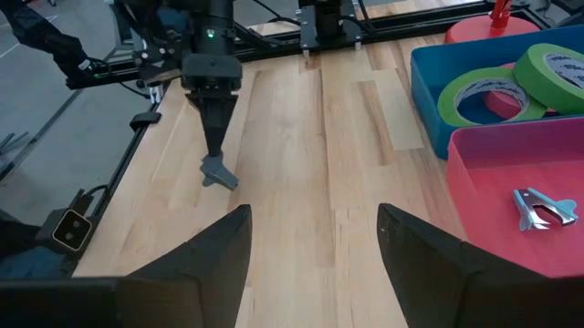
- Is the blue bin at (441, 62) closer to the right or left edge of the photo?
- Right
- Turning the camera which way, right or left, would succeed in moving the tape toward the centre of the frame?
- Right
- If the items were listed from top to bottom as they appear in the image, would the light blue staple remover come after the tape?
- Yes
